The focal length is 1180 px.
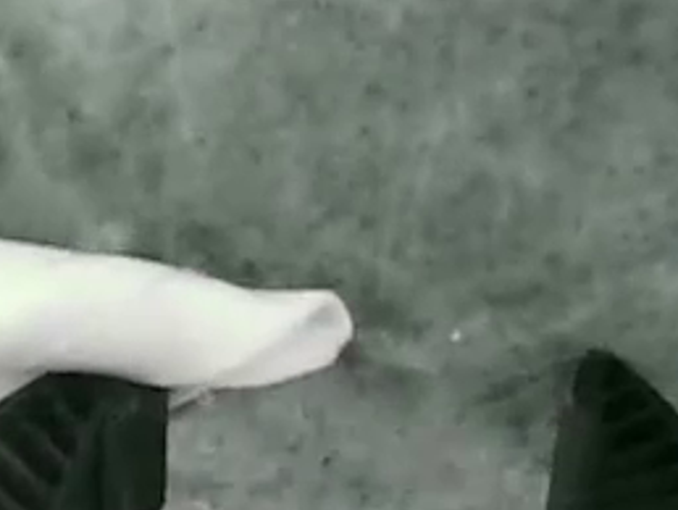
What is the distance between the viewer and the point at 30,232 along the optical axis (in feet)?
0.374

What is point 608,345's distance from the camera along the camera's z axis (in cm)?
12.4

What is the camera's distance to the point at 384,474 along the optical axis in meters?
0.127

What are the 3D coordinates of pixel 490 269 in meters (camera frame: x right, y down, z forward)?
(0.015, 0.001, 0.120)

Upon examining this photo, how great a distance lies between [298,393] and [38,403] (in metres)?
0.027

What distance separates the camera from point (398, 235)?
0.118m

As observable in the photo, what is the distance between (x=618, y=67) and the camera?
4.49 inches

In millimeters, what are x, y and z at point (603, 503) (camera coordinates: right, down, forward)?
(22, 21, 105)

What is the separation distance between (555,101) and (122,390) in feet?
0.165

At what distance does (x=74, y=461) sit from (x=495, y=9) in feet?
0.186

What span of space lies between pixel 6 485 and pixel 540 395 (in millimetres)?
55

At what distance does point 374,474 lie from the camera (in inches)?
4.99

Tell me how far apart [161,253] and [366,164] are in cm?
2.2

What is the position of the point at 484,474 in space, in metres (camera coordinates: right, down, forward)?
(0.015, 0.023, 0.128)

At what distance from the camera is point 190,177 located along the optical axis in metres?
0.114

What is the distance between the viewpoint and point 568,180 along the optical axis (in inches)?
4.62

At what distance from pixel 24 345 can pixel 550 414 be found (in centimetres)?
5.4

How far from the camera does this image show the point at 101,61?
4.31 inches
